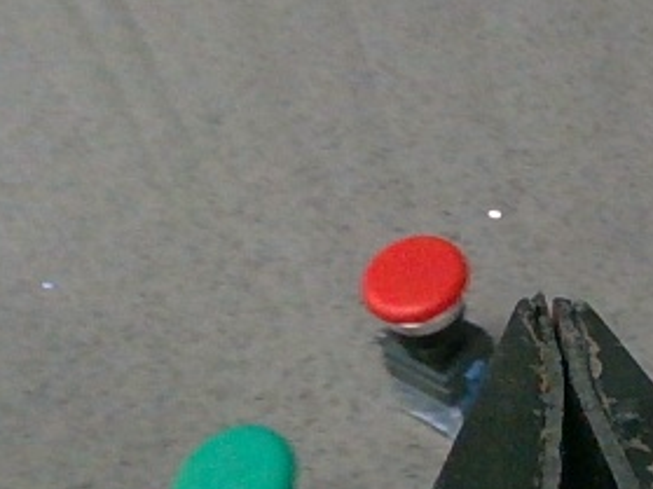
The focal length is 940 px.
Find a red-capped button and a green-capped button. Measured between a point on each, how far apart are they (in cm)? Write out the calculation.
Red-capped button: pixel (413, 284), depth: about 31.5 cm
Green-capped button: pixel (237, 483), depth: about 26.9 cm
Gap across the image: about 7.0 cm
Depth gap = 31.5 - 26.9 = 4.6 cm
Total distance = sqrt(gap across the image^2 + depth gap^2) = sqrt(7.0^2 + 4.6^2) = 8.4 cm
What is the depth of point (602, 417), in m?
0.077
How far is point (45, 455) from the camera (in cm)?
38.8
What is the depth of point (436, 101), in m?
0.530
